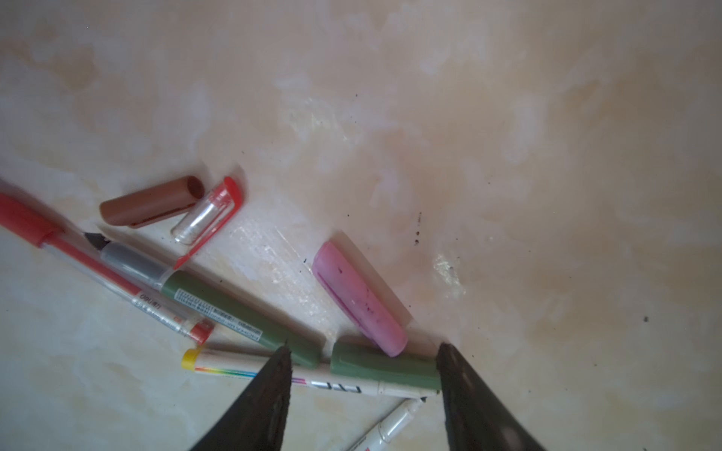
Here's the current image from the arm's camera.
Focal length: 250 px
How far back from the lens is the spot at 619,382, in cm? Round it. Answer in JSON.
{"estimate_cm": 13}
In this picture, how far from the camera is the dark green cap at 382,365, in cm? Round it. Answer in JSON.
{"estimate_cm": 12}
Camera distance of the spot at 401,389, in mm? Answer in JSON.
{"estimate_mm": 127}
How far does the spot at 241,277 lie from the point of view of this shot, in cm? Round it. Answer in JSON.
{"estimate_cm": 13}
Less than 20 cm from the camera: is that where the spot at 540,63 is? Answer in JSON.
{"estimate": true}
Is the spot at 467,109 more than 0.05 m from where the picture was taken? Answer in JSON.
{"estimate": true}
